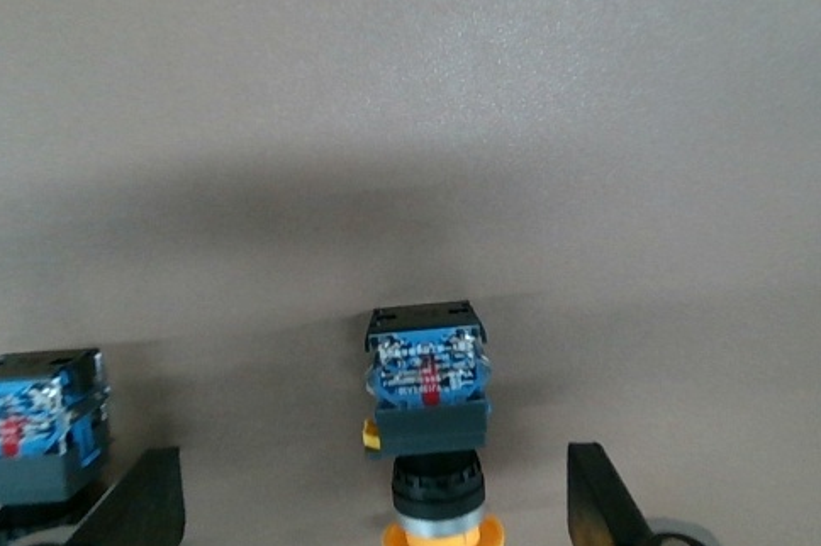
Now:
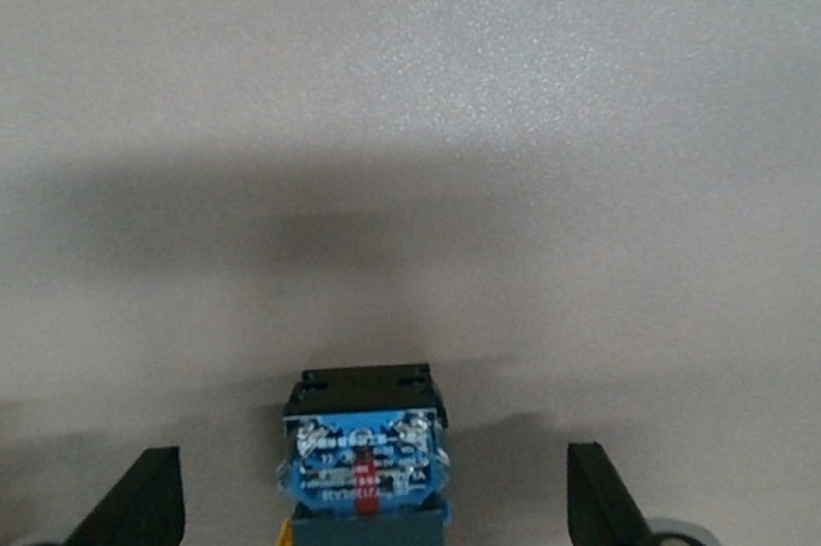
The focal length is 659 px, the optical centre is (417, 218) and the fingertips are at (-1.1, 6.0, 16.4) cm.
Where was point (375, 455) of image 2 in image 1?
[436, 360]
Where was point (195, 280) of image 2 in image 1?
[292, 241]
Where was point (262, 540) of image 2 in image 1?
[354, 425]
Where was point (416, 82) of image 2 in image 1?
[452, 87]
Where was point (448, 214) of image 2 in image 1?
[480, 185]
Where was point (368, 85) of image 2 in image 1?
[416, 91]
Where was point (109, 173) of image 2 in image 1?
[223, 166]
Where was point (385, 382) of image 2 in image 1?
[439, 312]
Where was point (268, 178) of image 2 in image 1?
[344, 164]
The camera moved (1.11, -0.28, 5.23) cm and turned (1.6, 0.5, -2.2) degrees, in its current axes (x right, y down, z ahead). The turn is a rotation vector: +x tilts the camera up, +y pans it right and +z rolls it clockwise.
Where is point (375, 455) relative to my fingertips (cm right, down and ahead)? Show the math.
In image 1: (436, 360)
Lens distortion: small
Corrected for the turn = (436, 360) rotated by (-1.6, -0.5, 2.2) degrees = (424, 380)
Shift in y = 380 - 455 = -75 px
Pixels from centre = 380 - 218 = 162 px
Depth = (focal length · move down - pixels from centre · move ahead) / shift = (659 · (-0.28) - 162 · 5.23) / (-75) = (-184.52 - 847.26) / (-75) = -1031.78 / (-75) = 13.8 cm
Right of the camera = (x - centre x) · depth / focal length = (375 - 417) · 13.8 / 659 = -0.9 cm
Down from the camera = (y - centre y) · depth / focal length = (455 - 218) · 13.8 / 659 = 5.0 cm
Offset = (right, down, depth) - fingertips = (-0.9, 5.0, 13.8) - (-1.1, 6.0, 16.4) = (0.2, -1.0, -2.6) cm
Between the fingers? maybe
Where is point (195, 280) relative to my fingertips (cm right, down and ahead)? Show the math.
In image 1: (292, 241)
Lens distortion: small
Corrected for the turn = (292, 241) rotated by (-1.6, -0.5, 2.2) degrees = (285, 255)
Shift in x = 285 - 195 = 90 px
Pixels from centre = 285 - 417 = -132 px
Depth = (focal length · move right - pixels from centre · move ahead) / shift = (659 · 1.11 - (-132) · 5.23) / 90 = (731.49 - (-690.36)) / 90 = 1421.85 / 90 = 15.8 cm
Right of the camera = (x - centre x) · depth / focal length = (195 - 417) · 15.8 / 659 = -5.3 cm
Down from the camera = (y - centre y) · depth / focal length = (280 - 218) · 15.8 / 659 = 1.5 cm
Offset = (right, down, depth) - fingertips = (-5.3, 1.5, 15.8) - (-1.1, 6.0, 16.4) = (-4.2, -4.5, -0.6) cm
Between the fingers? no
